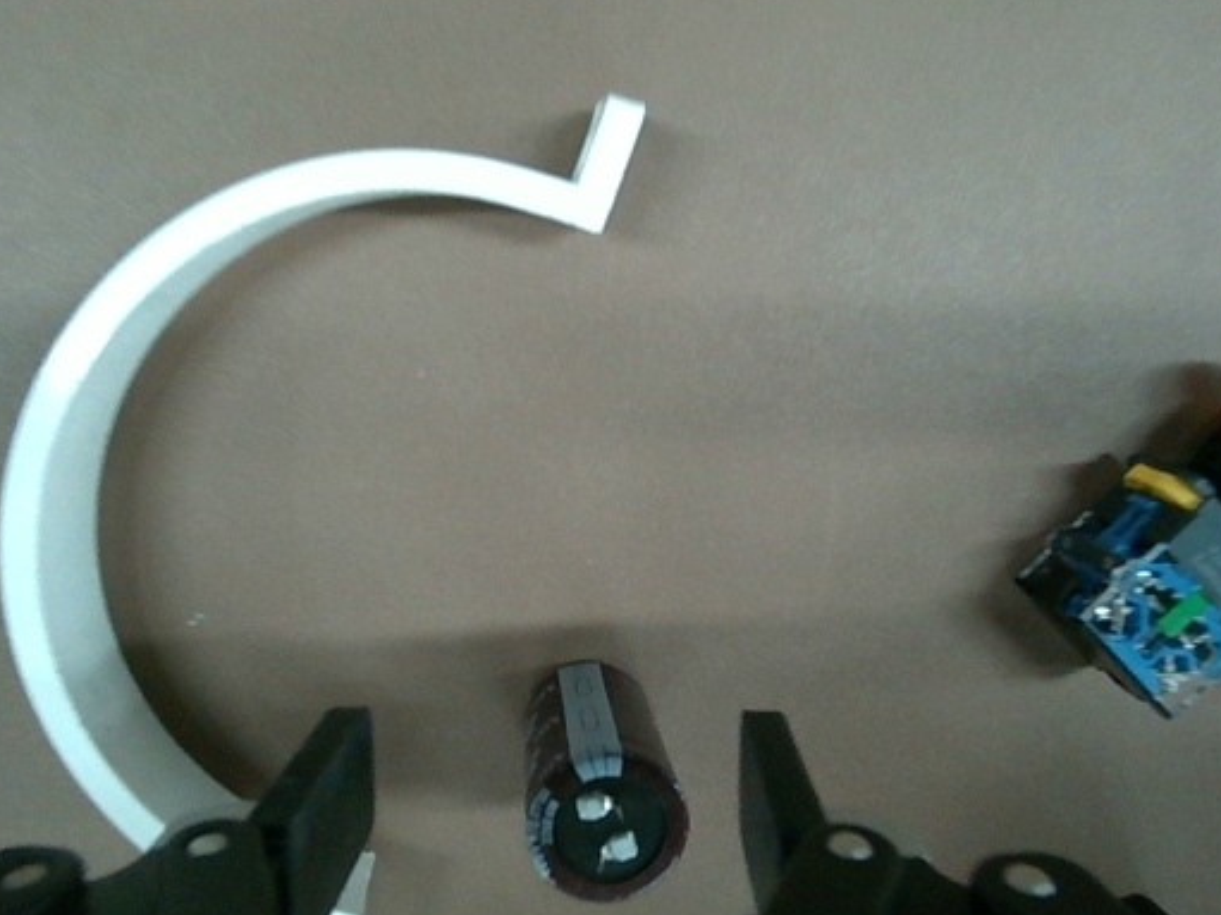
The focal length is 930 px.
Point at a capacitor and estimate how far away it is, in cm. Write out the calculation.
Position in the image: (608, 813)
Edge pixels: (529, 780), (675, 780)
Size in pixels = 675 − 529 = 146 px
True size ≈ 2.6 cm
Distance = focal length × true size / size in pixels = 930 × 2.6 / 146 = 16.6 cm
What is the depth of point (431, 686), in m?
0.204
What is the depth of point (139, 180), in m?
0.184
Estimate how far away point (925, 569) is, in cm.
21.5
